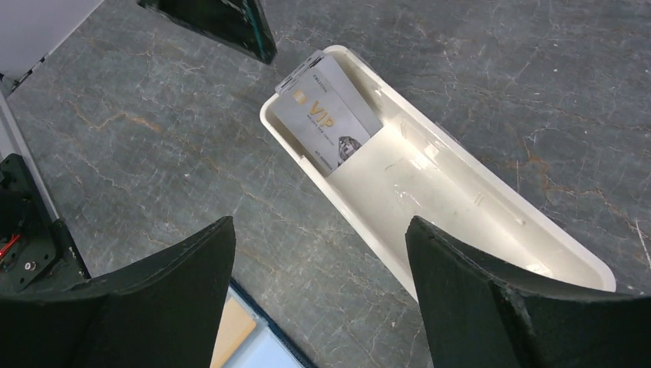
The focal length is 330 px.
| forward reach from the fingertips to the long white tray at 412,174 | 11.4 centimeters. |
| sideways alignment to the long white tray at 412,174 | Right by 8.1 centimeters. |
